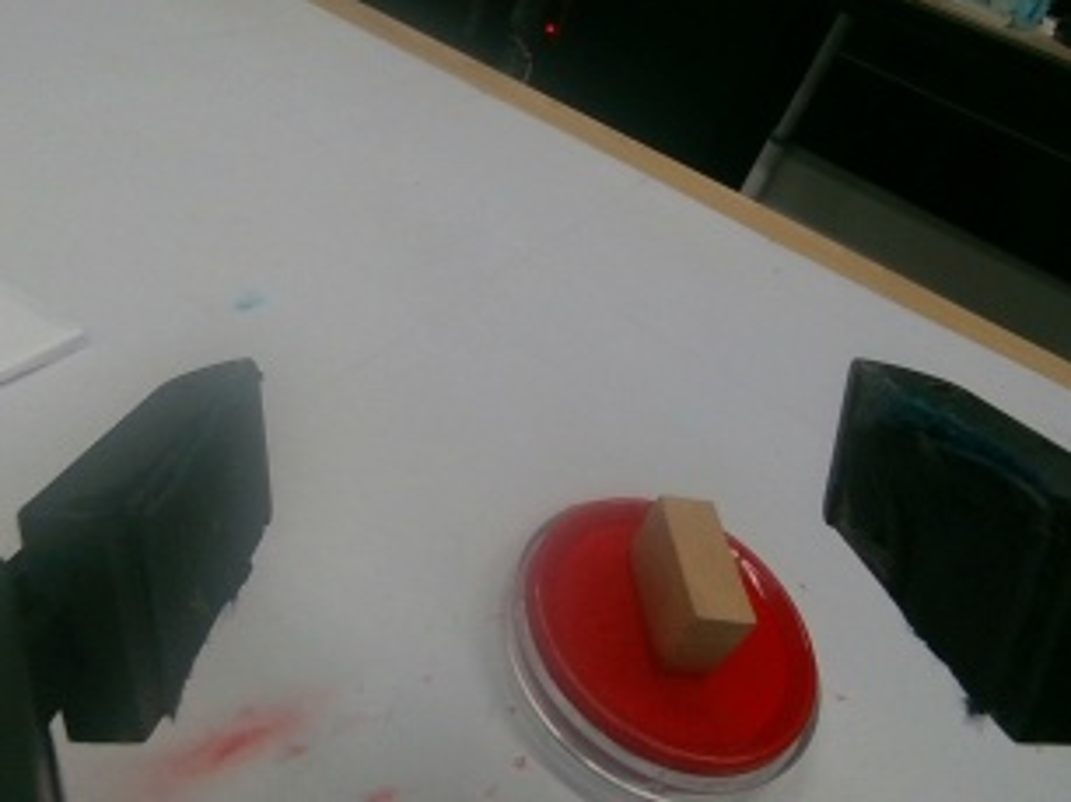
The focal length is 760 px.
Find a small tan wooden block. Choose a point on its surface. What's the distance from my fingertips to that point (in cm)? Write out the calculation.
Where the fingertips would meet: at (548, 439), depth ≈ 11.2 cm
Small tan wooden block: at (694, 597), depth ≈ 16.4 cm
Ahead = object depth - fingertip depth = 16.4 - 11.2 = 5.2 cm
Right of the fingertips ≈ 3.6 cm
Down from the fingertips ≈ 3.8 cm
Straight-line distance = √(ahead² + right² + down²) = √(5.2² + 3.6² + 3.8²) = 7.4 cm
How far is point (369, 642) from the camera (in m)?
0.177
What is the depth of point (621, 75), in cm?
173.4
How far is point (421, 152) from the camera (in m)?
0.383
